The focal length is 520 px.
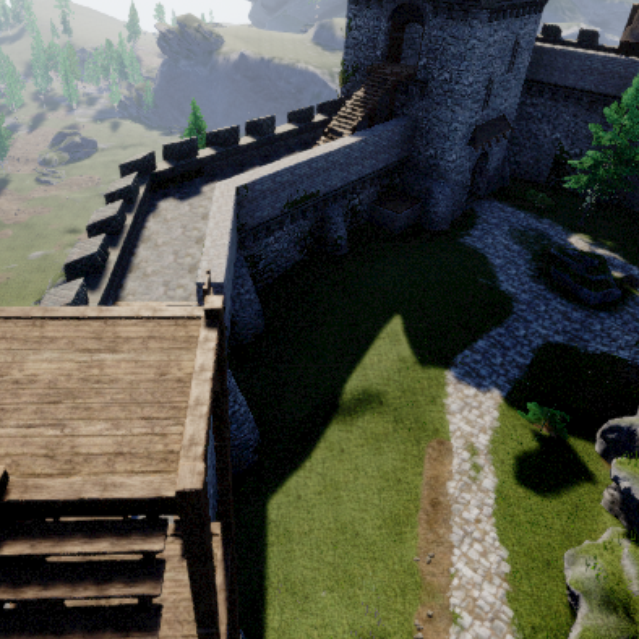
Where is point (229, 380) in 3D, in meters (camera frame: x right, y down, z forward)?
(-3.54, 2.30, 20.27)

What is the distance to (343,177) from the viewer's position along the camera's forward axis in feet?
102

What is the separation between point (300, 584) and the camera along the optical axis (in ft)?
60.8

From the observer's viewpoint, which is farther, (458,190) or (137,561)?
(458,190)

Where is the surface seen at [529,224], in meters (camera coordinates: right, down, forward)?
(15.05, -6.97, 37.77)

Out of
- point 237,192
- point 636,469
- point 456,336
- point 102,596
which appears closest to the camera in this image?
point 102,596

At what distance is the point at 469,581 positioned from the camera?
17367 mm

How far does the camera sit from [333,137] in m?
31.3

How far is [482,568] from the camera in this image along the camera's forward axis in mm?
17703

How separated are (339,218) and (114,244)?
15913 millimetres

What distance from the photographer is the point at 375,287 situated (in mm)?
30460

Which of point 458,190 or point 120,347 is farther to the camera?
point 458,190

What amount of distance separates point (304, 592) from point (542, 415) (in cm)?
1168

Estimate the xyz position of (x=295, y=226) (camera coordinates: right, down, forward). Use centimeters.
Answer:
(-144, -559, 3029)

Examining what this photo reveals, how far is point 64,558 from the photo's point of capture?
10625 mm

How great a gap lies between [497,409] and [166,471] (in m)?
20.0

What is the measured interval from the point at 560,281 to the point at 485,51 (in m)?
14.8

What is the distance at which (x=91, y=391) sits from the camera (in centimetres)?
642

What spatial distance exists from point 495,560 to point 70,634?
16.1 meters

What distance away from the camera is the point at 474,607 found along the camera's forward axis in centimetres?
1676

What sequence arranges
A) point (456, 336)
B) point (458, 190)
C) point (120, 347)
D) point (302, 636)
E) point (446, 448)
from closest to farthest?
1. point (120, 347)
2. point (302, 636)
3. point (446, 448)
4. point (456, 336)
5. point (458, 190)

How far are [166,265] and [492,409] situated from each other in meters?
15.1

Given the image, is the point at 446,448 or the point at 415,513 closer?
the point at 415,513
